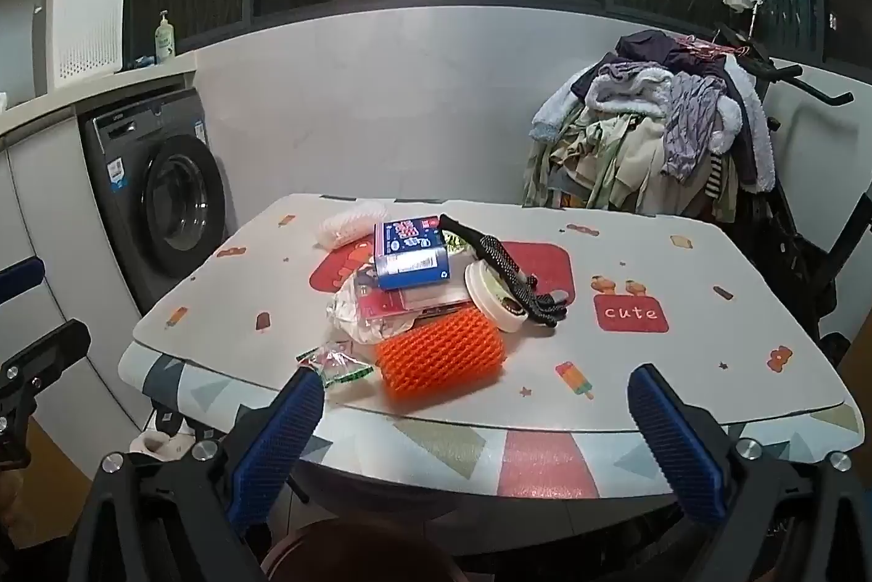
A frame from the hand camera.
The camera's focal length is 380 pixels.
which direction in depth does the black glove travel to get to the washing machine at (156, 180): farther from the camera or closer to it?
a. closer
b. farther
b

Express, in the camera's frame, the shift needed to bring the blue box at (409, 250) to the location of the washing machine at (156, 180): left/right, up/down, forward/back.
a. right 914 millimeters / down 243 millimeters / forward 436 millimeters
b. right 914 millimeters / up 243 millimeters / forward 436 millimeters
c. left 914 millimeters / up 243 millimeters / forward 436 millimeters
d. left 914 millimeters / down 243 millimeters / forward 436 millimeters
c

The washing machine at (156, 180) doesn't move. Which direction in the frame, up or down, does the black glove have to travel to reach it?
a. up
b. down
a

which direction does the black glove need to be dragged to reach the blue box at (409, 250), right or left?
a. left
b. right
a

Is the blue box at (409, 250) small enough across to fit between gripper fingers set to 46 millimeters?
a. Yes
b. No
b

